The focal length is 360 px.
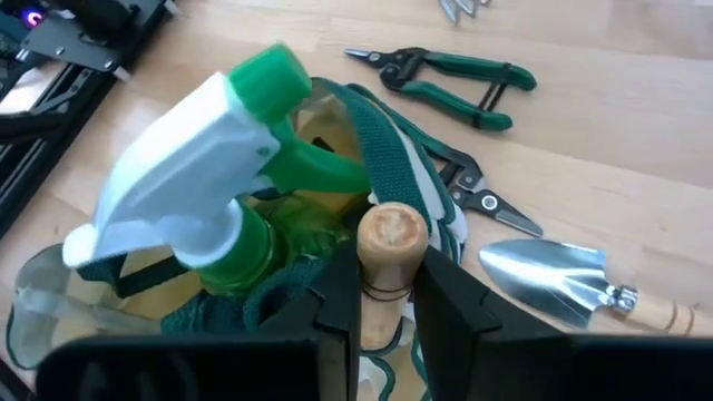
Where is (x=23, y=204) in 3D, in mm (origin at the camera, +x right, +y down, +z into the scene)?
(-364, 7, 394)

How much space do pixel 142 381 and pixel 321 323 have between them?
1.20 inches

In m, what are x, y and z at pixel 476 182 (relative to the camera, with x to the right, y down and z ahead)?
(0.084, -0.011, 0.251)

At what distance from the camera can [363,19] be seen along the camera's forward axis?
350mm

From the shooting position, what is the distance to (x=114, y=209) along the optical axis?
4.26 inches

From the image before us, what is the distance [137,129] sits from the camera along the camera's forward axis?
0.388 metres

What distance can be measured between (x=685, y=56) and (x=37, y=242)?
58.5cm

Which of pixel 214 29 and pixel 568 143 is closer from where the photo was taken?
pixel 568 143

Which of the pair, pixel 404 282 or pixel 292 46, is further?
pixel 292 46

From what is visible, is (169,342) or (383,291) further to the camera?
(383,291)

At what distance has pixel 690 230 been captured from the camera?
8.23 inches

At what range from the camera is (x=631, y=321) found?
0.201 meters

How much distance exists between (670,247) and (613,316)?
0.053m

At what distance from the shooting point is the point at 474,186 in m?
0.251

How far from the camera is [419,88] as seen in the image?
28.7 cm

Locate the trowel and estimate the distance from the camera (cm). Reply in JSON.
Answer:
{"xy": [557, 280], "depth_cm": 21.7}

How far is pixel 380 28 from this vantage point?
33.9 centimetres

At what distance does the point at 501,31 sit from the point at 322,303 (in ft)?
1.009

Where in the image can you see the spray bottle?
(213, 212)
